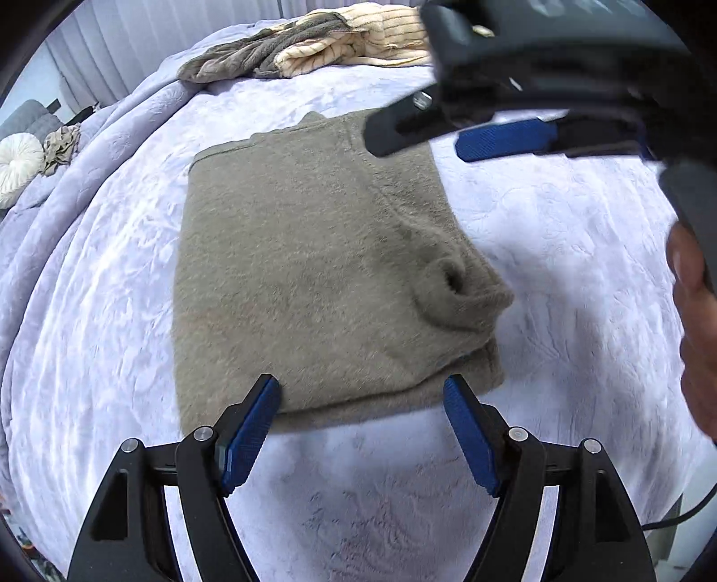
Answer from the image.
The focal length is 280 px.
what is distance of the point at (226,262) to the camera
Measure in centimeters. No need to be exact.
16 centimeters
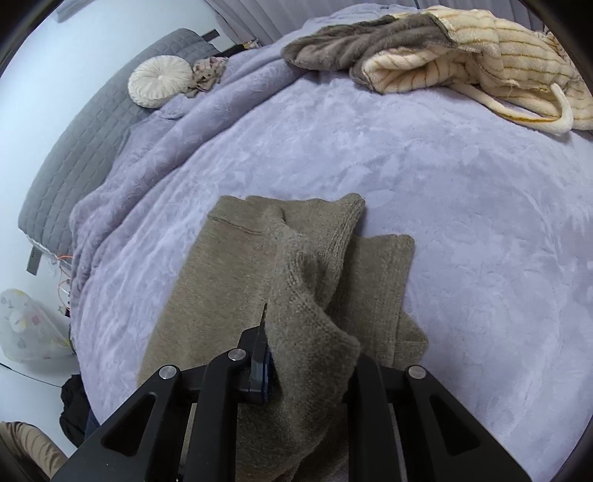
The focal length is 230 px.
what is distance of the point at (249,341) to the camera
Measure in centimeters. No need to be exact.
9 centimeters
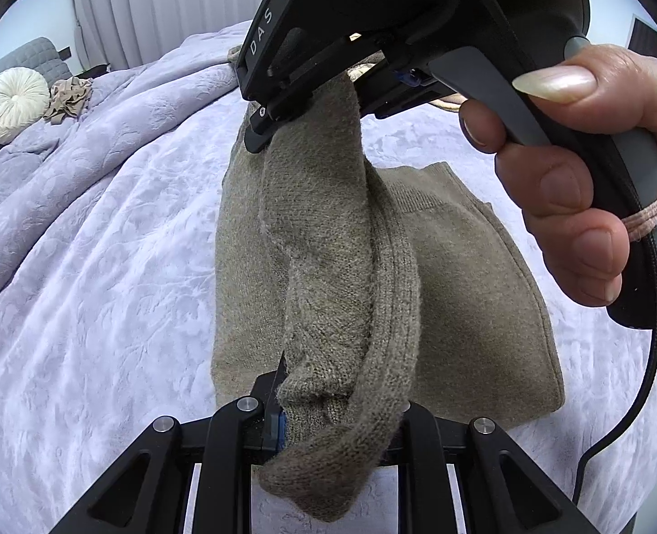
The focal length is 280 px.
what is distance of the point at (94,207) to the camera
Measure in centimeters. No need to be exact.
28 centimeters
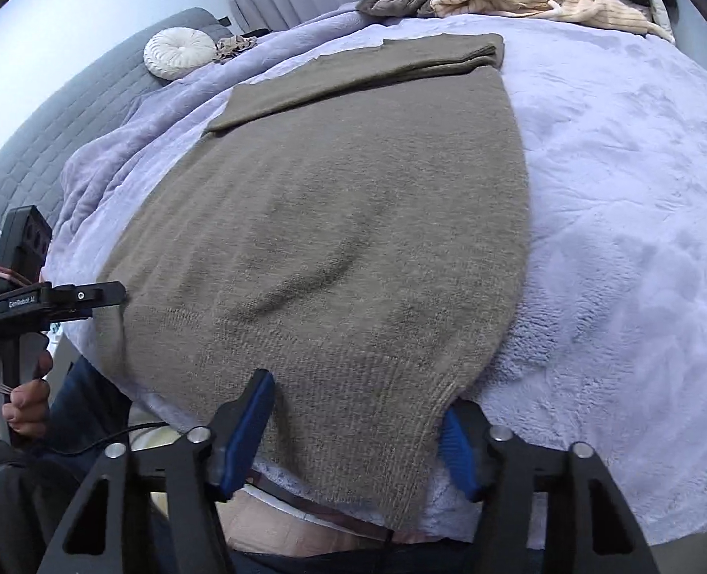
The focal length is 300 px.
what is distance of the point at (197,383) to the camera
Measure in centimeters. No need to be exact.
15 centimeters
